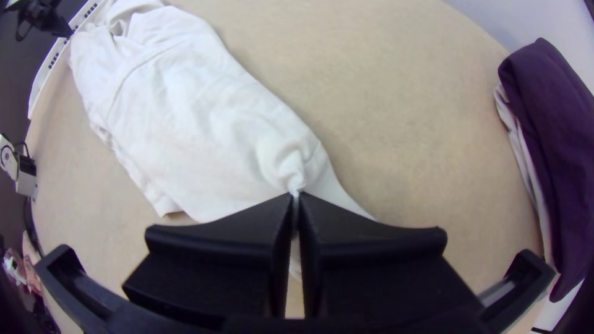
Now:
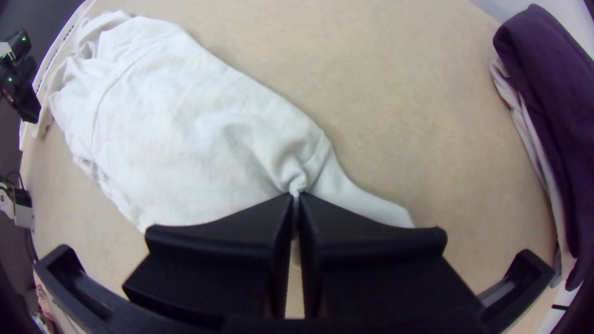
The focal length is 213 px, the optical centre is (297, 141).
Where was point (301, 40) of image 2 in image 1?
[331, 51]
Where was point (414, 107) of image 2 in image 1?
[423, 120]
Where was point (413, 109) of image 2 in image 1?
[422, 122]
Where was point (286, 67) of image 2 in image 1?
[317, 73]
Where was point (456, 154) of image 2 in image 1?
[456, 164]
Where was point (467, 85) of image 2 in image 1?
[471, 105]
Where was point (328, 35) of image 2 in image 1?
[355, 49]
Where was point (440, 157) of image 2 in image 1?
[441, 164]
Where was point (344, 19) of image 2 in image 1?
[370, 36]
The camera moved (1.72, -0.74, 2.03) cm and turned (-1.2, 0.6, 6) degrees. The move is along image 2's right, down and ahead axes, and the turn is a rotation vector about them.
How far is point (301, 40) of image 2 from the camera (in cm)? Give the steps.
Match in image 1: (331, 51)
Lens distortion: too large to triangulate
Estimated depth ≈ 15.7 cm
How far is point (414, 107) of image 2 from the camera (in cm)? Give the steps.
Match in image 1: (423, 120)
Lens distortion: too large to triangulate
Estimated depth ≈ 13.5 cm
